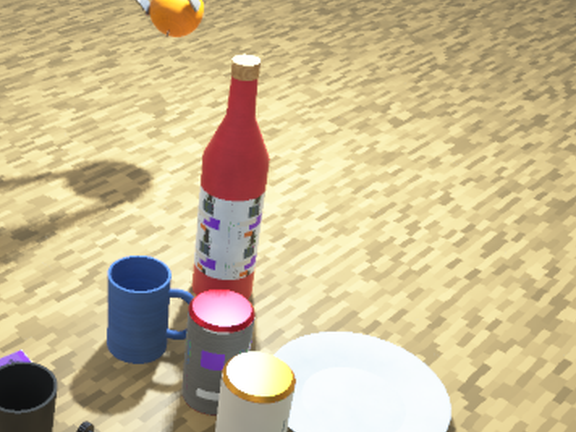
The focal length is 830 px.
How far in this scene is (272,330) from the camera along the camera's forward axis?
997 mm

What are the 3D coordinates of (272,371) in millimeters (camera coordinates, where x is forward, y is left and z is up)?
(758, 14, -140)

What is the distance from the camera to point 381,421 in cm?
89.1

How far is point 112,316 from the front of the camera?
892mm

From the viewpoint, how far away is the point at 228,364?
75.6 cm

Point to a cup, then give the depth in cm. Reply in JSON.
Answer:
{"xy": [28, 426], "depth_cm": 71.9}

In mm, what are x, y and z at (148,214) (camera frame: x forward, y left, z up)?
(1180, 198, 3)

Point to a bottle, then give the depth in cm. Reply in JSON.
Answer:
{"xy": [232, 190], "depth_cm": 93.9}

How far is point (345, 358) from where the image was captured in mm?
961

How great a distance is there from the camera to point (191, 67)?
165.0 centimetres

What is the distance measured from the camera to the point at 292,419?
85.5 centimetres

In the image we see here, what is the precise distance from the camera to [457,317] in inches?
42.04
